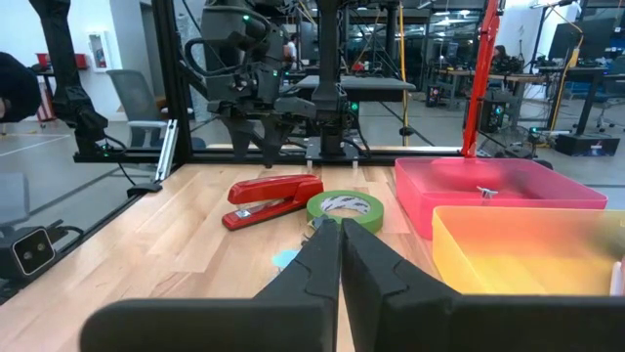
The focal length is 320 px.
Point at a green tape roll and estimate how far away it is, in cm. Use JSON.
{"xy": [335, 199], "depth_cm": 53.5}
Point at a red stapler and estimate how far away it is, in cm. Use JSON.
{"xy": [287, 191], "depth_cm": 51.7}
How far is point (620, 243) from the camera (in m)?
0.394
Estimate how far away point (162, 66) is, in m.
0.689
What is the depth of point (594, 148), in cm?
361.1
